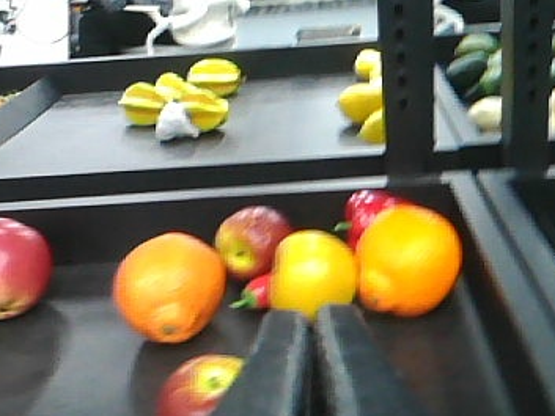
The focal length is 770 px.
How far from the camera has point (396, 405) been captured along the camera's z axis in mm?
88

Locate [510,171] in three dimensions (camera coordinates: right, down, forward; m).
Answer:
(0.251, -0.039, 0.829)

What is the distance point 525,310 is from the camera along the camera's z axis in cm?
56.2

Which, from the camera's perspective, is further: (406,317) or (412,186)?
(412,186)

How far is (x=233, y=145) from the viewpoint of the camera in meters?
1.22

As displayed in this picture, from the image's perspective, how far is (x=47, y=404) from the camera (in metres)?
0.63

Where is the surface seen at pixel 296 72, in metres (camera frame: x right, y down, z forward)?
(0.039, -0.282, 1.604)

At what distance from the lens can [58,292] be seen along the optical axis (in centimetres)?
80.9

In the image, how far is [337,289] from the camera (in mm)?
663

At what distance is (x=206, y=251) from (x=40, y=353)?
170 mm

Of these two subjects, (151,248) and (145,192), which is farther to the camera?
(145,192)

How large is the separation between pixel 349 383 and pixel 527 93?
0.76m

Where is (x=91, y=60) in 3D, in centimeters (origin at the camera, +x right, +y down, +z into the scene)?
(-38.3, -30.6, 161.4)

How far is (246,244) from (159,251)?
0.10 meters

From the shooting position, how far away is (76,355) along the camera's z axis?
2.269 ft

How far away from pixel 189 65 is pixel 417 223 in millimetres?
1004

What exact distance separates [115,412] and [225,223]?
0.722ft

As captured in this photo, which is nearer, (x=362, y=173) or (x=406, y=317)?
(x=406, y=317)

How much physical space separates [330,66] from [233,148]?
0.47m

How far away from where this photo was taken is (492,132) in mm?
990

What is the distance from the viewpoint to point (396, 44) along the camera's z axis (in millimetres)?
789

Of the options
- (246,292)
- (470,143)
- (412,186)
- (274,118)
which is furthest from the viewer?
(274,118)

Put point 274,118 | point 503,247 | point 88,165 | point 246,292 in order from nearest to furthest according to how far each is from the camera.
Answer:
point 503,247, point 246,292, point 88,165, point 274,118
